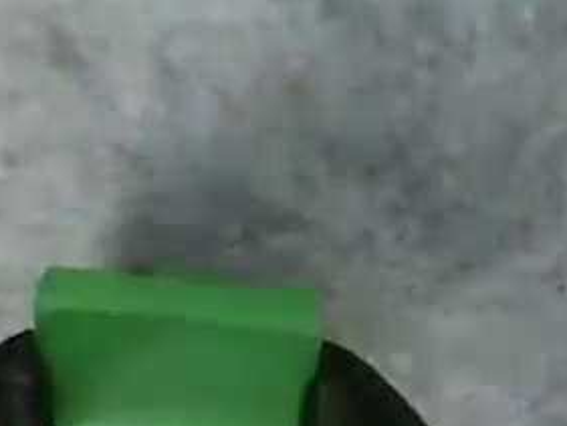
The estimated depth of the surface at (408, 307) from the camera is 5.3 in.
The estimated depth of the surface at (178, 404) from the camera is 4.8 in.
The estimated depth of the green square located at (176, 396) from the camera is 4.7 in.
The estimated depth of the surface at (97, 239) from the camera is 5.1 in.
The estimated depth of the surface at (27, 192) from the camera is 4.9 in.
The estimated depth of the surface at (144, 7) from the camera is 4.5 in.
